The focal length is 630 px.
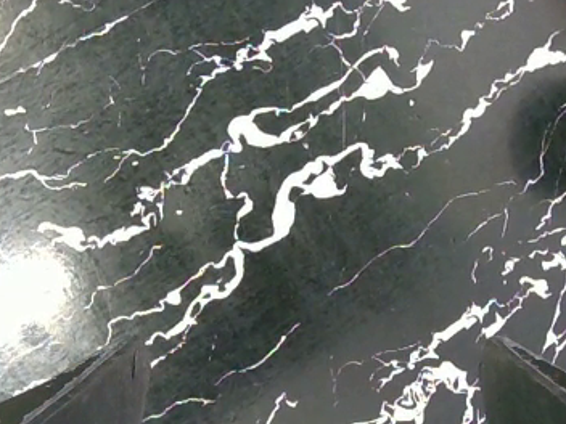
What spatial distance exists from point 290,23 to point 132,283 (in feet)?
0.510

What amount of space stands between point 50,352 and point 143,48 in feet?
0.506

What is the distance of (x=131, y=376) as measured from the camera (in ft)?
0.438

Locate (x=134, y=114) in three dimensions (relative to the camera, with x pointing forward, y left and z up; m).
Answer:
(0.316, 0.072, 0.047)

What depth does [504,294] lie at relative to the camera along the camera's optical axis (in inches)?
14.57

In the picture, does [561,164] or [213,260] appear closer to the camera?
[213,260]

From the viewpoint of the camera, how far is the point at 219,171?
0.326m

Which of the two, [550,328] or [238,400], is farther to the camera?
[550,328]

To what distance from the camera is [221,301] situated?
1.075 feet

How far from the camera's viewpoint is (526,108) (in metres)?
0.371

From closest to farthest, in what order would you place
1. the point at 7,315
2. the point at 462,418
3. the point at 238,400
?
the point at 7,315 < the point at 238,400 < the point at 462,418

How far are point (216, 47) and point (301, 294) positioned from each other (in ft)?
0.441

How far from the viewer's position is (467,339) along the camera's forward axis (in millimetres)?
365

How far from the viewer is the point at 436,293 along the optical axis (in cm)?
35.9

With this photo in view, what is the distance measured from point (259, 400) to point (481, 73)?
223 mm

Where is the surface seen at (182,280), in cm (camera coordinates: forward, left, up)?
(32.3, 5.1, -3.5)

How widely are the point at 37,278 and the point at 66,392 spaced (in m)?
0.217

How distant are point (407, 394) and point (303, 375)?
2.58 inches

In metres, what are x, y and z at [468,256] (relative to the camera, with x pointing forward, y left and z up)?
(0.364, -0.109, -0.026)

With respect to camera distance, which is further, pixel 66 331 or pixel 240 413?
pixel 240 413

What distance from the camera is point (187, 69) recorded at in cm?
32.2

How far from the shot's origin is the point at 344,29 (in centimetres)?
34.2

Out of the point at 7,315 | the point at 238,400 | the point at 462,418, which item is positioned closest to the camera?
the point at 7,315
